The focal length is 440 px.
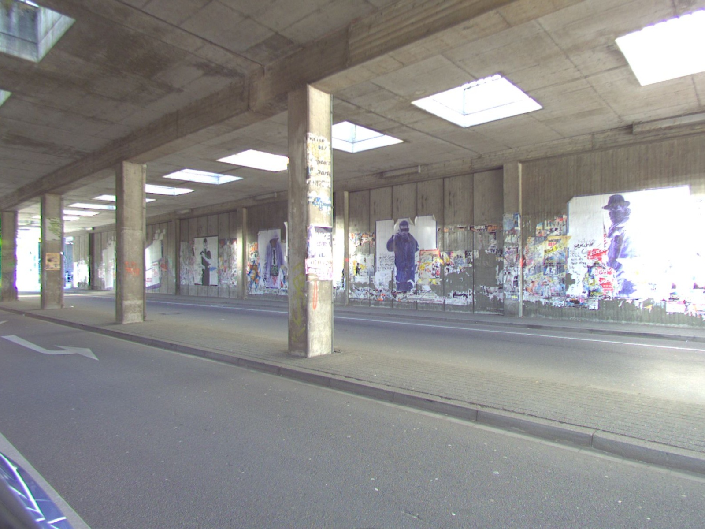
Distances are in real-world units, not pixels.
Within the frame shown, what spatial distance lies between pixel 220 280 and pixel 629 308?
19256 mm

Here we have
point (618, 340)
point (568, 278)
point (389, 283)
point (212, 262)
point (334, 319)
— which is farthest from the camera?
point (212, 262)

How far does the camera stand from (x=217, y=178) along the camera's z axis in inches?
719

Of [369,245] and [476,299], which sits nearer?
[476,299]

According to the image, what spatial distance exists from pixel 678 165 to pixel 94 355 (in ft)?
43.2

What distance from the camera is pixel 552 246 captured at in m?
12.2

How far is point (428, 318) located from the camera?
1347 cm

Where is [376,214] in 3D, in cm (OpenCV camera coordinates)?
(91, -184, 1665)

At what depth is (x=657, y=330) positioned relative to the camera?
976 centimetres

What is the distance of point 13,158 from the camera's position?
536 inches

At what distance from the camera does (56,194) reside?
53.4 feet

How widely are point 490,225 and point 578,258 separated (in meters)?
2.73

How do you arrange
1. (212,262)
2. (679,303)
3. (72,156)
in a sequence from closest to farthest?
(679,303), (72,156), (212,262)

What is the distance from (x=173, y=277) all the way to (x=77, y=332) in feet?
54.0

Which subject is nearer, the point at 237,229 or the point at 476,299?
the point at 476,299

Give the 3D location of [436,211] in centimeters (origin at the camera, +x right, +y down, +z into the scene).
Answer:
(287, -176, 1487)

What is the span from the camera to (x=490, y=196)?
13.5 metres

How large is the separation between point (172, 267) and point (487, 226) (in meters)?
20.5

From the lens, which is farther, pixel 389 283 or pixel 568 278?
pixel 389 283

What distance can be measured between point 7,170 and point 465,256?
1560 centimetres

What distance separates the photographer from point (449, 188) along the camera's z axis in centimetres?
1450

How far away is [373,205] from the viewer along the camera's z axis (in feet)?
55.1

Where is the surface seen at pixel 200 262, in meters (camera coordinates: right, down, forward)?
(-8.67, -0.12, 25.53)
